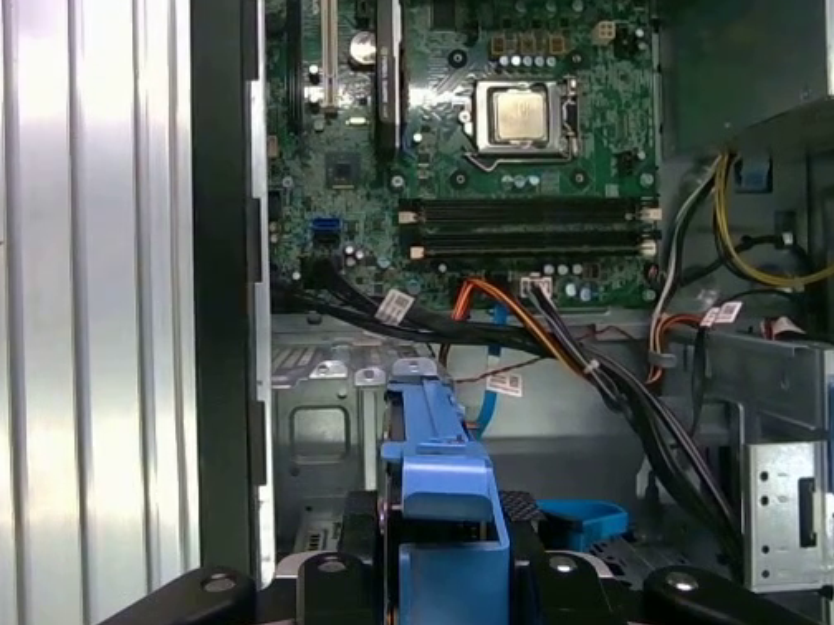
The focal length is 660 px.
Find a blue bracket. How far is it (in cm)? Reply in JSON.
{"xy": [454, 584], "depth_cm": 11.6}
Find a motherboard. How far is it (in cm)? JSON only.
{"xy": [460, 63], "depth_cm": 40.7}
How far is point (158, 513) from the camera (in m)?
0.410
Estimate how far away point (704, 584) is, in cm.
10.7
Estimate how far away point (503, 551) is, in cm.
11.7
